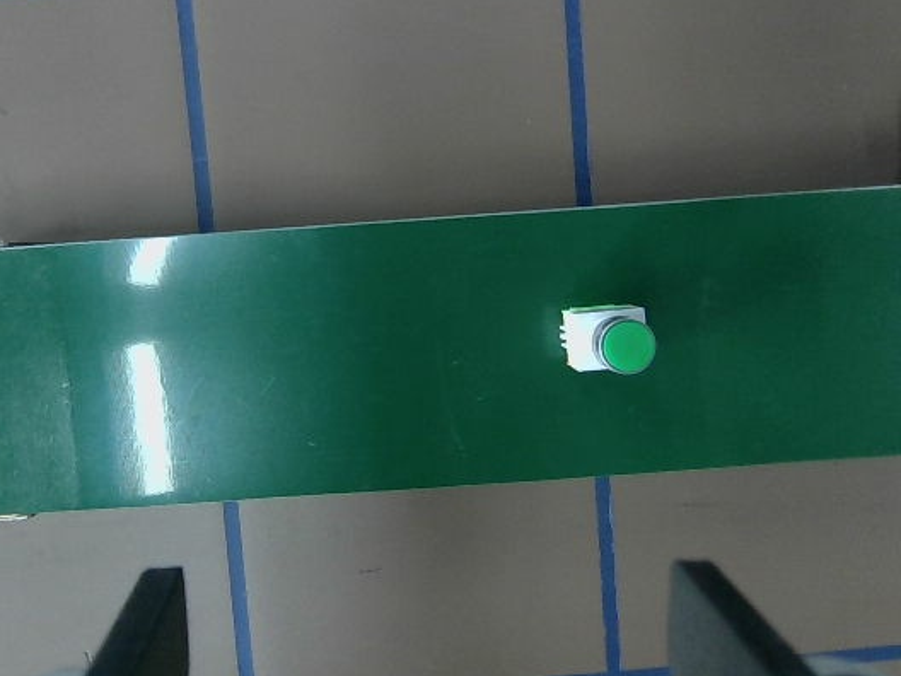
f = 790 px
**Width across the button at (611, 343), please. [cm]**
3cm

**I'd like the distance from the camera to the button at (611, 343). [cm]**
Looks like 38cm.

